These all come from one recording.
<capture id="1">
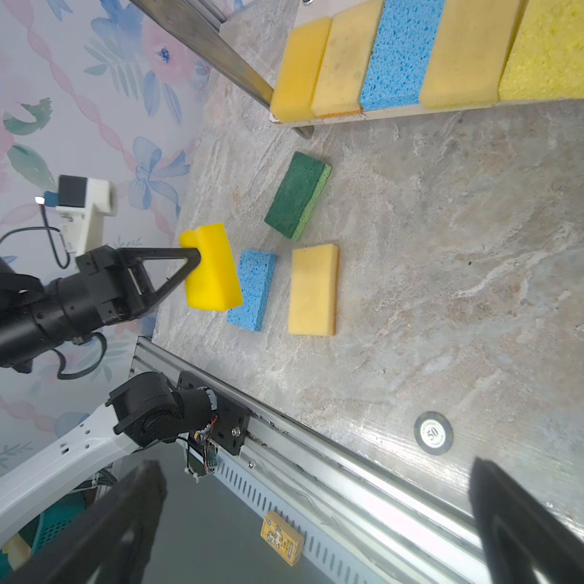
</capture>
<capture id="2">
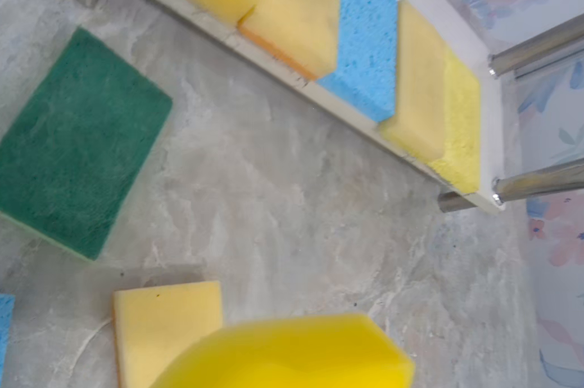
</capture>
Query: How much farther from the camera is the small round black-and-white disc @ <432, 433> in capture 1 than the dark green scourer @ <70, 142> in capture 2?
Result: 12.6 cm.
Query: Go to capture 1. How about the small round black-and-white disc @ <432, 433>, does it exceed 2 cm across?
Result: Yes.
